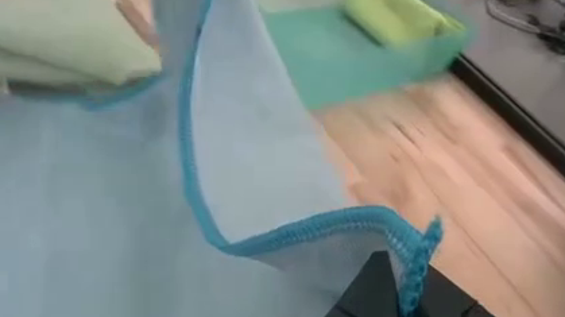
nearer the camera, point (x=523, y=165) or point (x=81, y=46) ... Point (x=81, y=46)
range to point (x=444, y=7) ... 52 cm
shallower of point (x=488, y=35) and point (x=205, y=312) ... Point (x=205, y=312)
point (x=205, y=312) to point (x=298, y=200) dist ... 11 cm
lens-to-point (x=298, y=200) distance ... 35 cm
